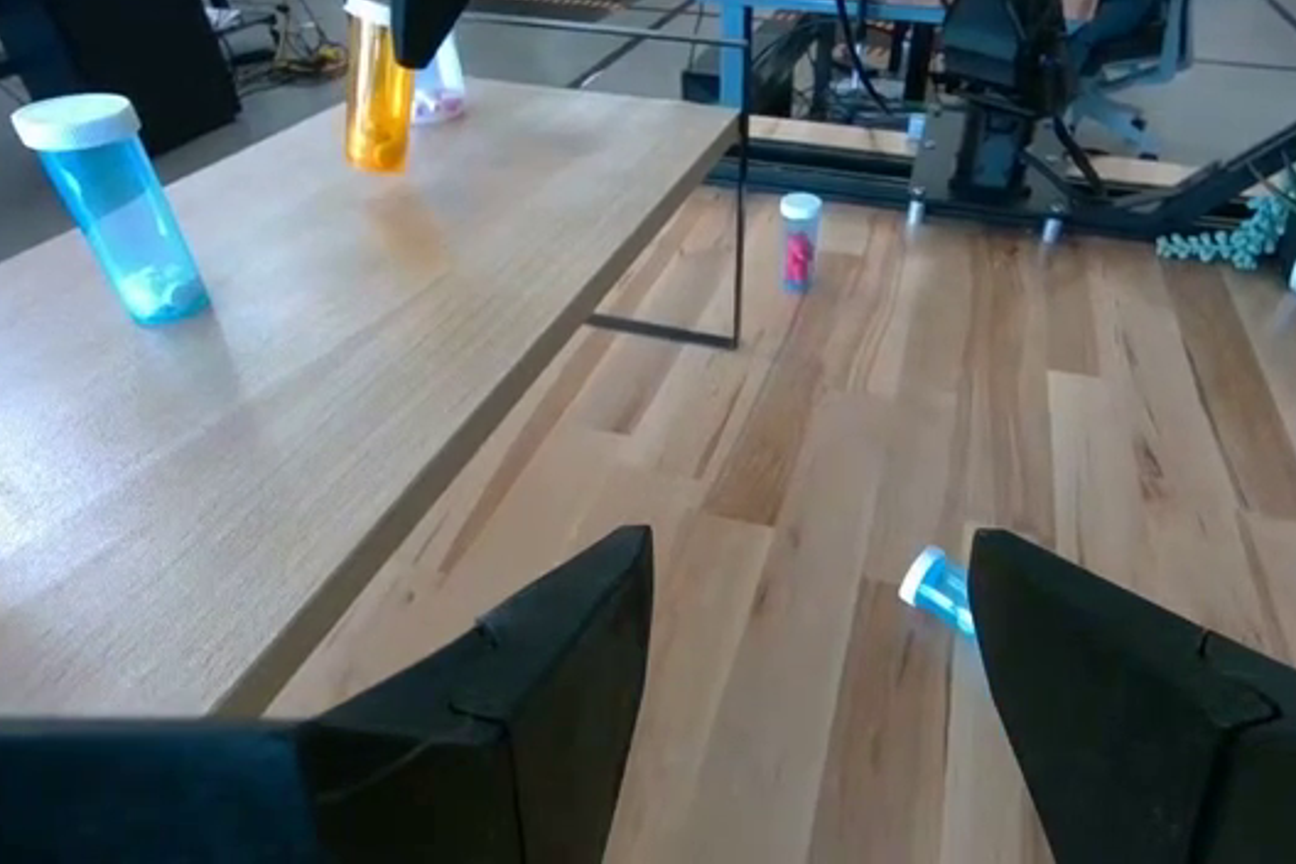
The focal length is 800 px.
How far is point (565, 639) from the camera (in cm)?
7.1
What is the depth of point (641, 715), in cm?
30.6
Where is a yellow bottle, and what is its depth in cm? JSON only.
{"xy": [381, 82], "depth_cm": 28.8}
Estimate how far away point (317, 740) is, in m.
0.035
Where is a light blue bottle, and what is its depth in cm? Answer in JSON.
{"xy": [74, 128], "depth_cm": 20.7}
